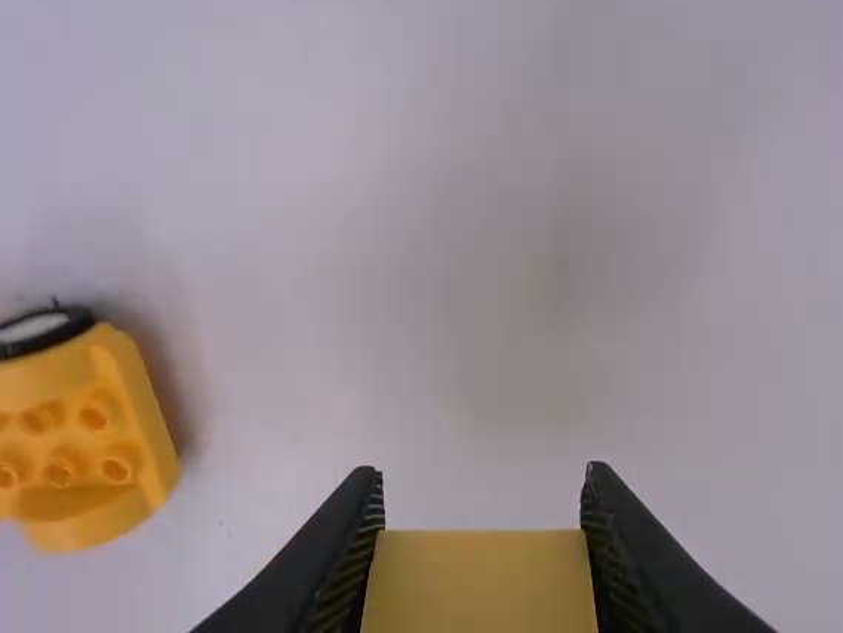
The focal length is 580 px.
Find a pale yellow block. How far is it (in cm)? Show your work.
Position in the image: (436, 581)
Opposite edges: (369, 581), (590, 581)
Apparent size = 590 - 369 = 221 px
Real size ≈ 3.1 cm
Distance = focal length · real size / apparent size = 580 · 3.1 / 221 = 8.1 cm
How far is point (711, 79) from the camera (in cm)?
13.2
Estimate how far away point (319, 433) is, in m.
0.172
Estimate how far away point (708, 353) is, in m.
0.157
